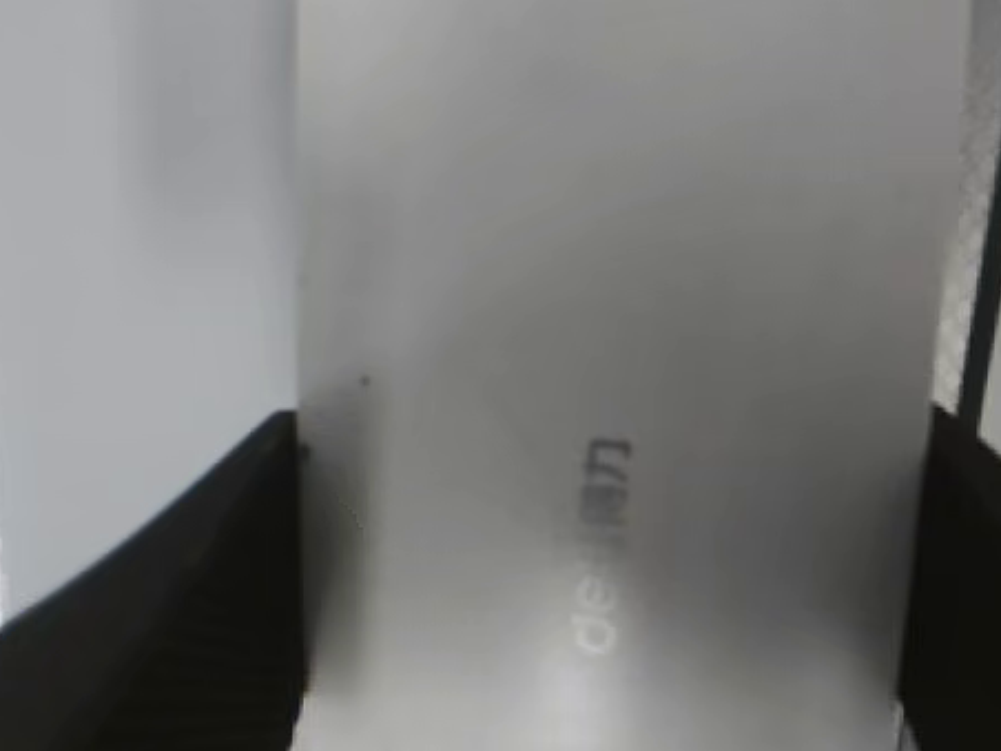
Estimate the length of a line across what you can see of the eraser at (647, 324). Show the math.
Physical size: about 5.8 cm
Endpoints: (302, 324), (935, 324)
Size in pixels = 935 - 302 = 633 px
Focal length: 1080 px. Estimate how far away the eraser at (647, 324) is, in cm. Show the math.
Distance from the camera = focal length * physical size / size in pixels = 1080 * 5.8 / 633 = 9.9 cm
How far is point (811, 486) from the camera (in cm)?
10.1
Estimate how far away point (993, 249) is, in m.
0.141
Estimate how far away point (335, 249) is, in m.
0.100
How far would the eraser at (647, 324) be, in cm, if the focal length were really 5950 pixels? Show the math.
Distance from the camera = focal length * physical size / size in pixels = 5950 * 5.8 / 633 = 54.5 cm
